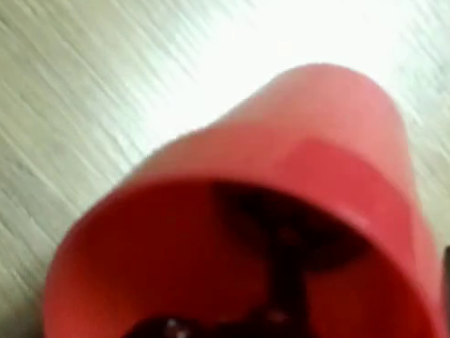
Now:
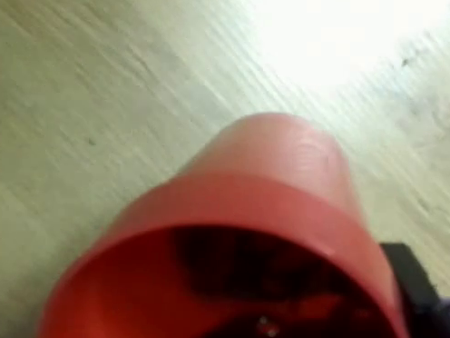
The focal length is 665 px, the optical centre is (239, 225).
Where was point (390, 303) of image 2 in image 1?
on the gripper
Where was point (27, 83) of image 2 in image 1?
out of view
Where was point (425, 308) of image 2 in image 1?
on the gripper
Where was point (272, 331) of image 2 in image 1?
on the gripper
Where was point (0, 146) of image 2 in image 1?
out of view
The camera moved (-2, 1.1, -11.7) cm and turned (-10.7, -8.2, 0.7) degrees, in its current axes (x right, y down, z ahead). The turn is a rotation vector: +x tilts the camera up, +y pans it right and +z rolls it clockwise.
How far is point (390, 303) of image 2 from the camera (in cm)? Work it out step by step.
Match in image 1: it moves with the camera, so can't triangulate
Depth by eye ≈ 11.8 cm
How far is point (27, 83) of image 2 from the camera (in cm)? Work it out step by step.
Match in image 1: out of view, so can't triangulate
Depth by eye ≈ 30.3 cm
